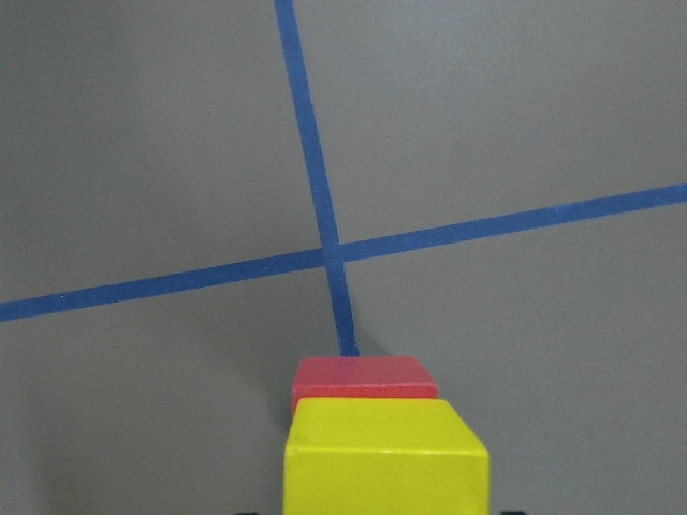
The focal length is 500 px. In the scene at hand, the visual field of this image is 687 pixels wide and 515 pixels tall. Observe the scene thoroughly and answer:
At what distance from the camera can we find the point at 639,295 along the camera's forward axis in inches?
10.66

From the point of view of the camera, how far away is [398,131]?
27.0 centimetres

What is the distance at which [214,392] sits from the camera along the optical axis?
27.0cm

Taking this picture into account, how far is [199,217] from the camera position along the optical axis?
270mm

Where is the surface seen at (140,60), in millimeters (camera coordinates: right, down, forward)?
(-110, -108, 270)

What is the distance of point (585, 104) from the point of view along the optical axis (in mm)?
271

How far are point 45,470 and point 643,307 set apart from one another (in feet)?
1.108

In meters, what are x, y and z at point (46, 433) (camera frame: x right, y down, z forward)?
(-0.161, 0.095, 0.270)

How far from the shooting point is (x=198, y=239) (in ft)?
0.886

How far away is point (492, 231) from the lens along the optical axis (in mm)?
271

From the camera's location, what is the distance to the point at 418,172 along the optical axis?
10.65 inches

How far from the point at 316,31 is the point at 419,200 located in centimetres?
10.7

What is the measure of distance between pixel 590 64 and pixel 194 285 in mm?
247

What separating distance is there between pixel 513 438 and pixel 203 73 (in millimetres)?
260

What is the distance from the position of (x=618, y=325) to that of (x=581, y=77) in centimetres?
13.7

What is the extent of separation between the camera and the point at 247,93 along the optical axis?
270 mm

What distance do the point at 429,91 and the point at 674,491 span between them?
25.7 centimetres

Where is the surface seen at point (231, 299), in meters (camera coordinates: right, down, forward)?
(-0.061, 0.022, 0.270)
